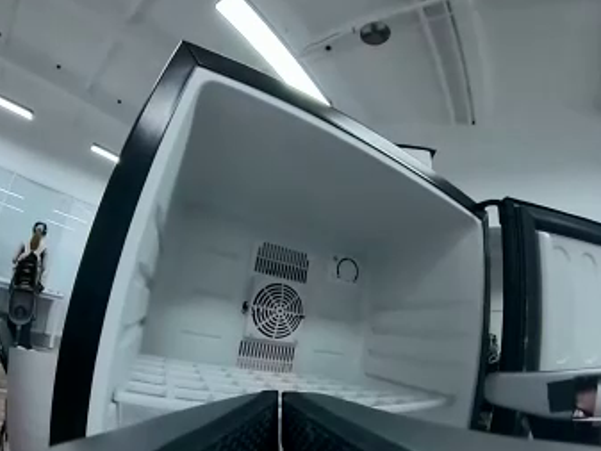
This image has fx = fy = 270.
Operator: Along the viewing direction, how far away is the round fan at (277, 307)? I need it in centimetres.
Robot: 39.5 centimetres
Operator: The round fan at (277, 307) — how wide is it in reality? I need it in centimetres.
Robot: 7.8 centimetres
